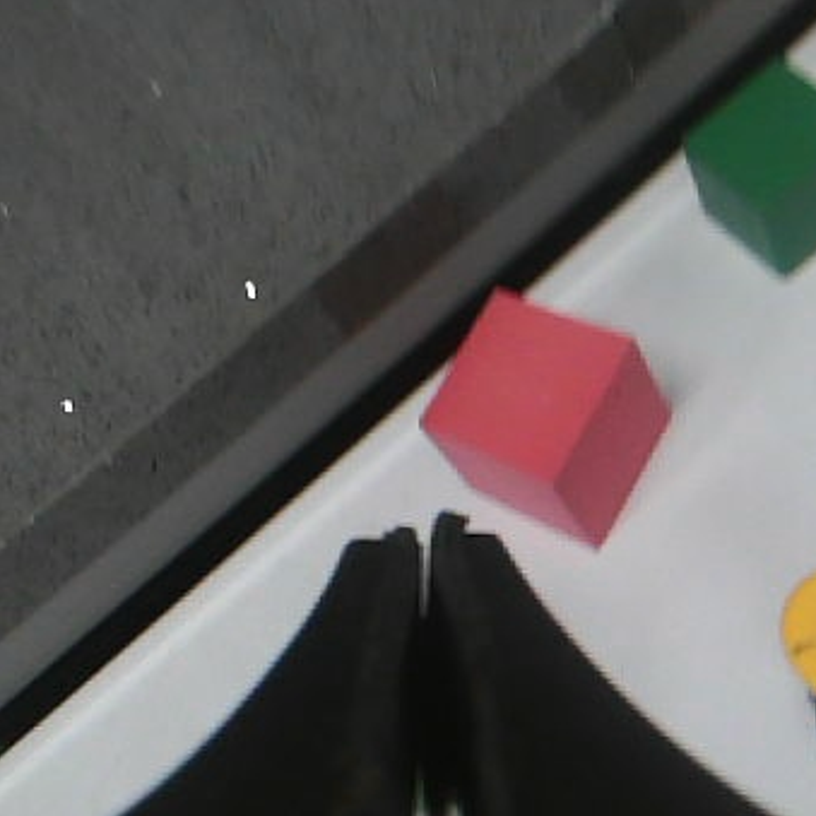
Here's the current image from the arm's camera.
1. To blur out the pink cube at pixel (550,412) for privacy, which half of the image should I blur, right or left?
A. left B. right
B. right
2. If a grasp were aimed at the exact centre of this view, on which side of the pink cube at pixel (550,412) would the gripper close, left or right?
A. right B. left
B. left
